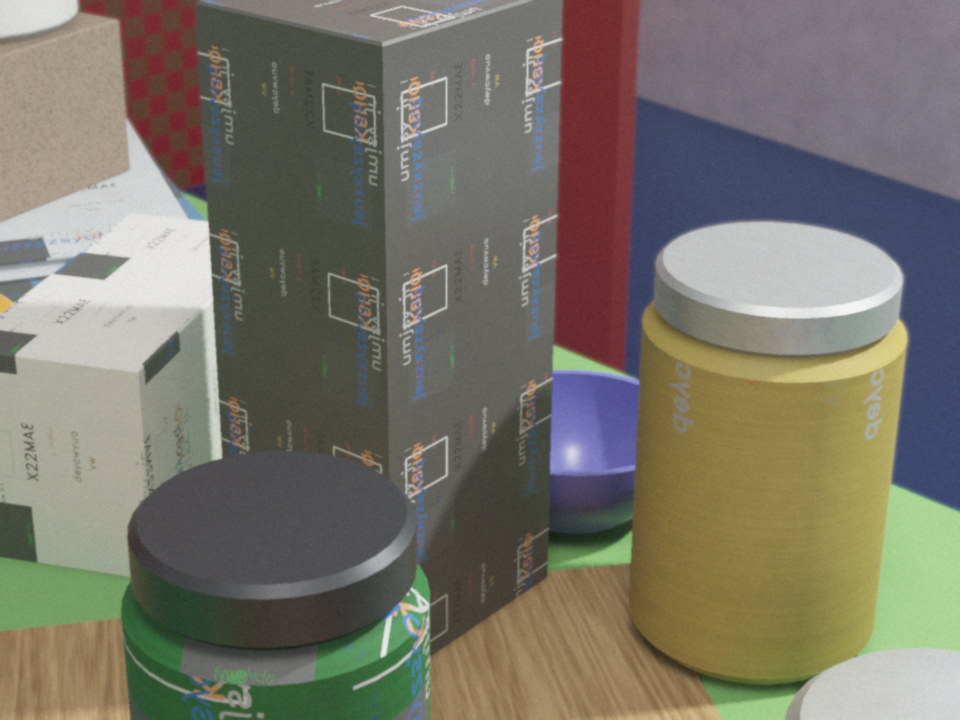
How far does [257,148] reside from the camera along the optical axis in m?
0.51

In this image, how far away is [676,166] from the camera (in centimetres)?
355.7

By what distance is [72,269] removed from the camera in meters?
0.65

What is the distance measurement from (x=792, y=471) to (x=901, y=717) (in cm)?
7.5

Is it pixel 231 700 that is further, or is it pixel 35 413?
pixel 35 413

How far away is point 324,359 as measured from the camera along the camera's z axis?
1.722ft

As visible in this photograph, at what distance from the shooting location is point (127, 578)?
60.8cm

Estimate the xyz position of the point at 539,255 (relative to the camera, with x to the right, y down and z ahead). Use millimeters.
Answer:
(18, -31, 553)

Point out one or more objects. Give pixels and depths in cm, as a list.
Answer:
- jar [765,449]: 51.5 cm

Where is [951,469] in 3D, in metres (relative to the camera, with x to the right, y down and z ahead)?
(0.625, 0.145, 2.444)

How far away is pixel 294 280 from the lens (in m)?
0.52

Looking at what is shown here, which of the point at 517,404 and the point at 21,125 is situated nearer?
the point at 517,404

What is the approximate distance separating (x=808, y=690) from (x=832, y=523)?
0.06 meters

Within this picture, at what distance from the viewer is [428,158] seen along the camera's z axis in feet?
1.64

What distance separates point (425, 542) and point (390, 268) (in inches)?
3.66

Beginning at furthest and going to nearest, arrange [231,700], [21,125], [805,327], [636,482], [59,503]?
[21,125], [59,503], [636,482], [805,327], [231,700]

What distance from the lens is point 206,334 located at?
0.62m

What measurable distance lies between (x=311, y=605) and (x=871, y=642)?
0.27 m
